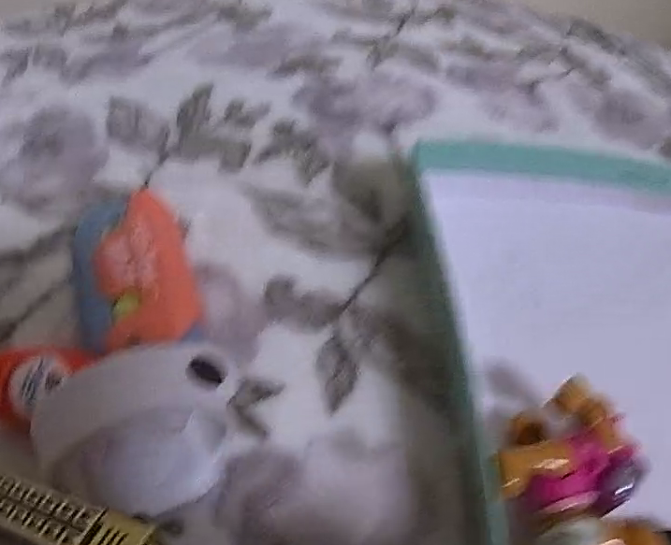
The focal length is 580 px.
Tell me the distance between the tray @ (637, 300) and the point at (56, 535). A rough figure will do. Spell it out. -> two hundred eighteen millimetres
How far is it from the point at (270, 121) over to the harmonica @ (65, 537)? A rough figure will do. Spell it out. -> two hundred two millimetres
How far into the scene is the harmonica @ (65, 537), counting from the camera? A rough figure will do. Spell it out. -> one hundred eight millimetres
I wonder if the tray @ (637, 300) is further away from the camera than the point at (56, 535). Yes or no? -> yes
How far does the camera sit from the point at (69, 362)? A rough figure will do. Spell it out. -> one hundred fifty-two millimetres
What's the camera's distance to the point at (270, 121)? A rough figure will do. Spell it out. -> two hundred sixty-one millimetres
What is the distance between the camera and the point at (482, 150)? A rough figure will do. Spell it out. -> two hundred sixteen millimetres
